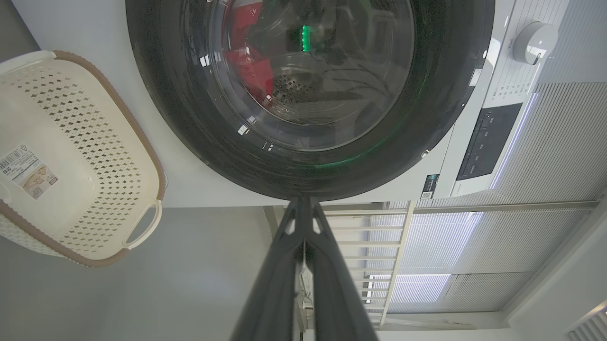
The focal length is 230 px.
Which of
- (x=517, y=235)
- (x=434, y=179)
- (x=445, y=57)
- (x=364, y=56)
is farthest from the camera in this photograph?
(x=517, y=235)

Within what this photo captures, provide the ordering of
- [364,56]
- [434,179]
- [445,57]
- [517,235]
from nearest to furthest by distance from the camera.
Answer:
[445,57] → [364,56] → [434,179] → [517,235]

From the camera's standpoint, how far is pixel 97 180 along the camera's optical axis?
46.2cm

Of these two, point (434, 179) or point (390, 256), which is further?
point (390, 256)

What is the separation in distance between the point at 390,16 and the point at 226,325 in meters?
1.204

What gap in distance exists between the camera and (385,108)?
0.377 metres

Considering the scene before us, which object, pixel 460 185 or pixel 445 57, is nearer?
pixel 445 57

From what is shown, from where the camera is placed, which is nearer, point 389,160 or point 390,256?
point 389,160

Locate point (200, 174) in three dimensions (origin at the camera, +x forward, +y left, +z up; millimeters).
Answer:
(489, 220, 16)

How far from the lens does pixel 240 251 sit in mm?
1204

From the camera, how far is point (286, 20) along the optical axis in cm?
38.9

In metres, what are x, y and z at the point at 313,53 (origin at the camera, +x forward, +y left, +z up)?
(0.406, -0.017, 0.230)

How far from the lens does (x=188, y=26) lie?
0.303 metres

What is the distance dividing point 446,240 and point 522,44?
1.912 metres

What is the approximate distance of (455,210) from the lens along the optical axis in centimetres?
167.5

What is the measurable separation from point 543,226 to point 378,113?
2.204 metres

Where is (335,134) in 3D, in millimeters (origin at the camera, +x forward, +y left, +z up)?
(424, -58, 88)

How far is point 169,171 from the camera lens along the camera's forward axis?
48.9 centimetres

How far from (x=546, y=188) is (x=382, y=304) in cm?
175.0

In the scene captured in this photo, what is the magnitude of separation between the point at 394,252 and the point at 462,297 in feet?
4.085

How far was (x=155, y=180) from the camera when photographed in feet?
1.540

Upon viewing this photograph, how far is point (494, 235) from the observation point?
1.791 metres

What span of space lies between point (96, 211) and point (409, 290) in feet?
8.706
